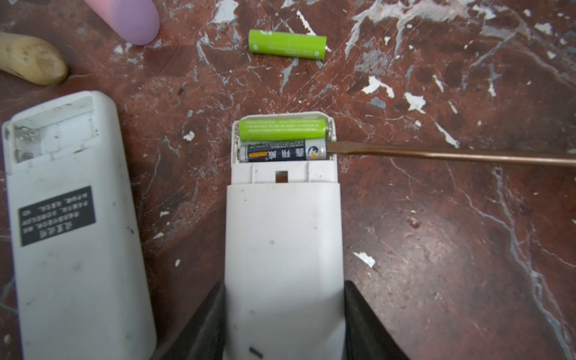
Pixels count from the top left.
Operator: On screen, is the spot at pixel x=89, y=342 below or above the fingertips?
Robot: below
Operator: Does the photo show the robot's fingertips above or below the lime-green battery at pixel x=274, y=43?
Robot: below
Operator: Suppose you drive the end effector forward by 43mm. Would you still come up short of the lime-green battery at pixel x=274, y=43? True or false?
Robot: true
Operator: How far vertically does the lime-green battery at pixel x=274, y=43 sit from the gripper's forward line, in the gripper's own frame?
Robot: up 101mm
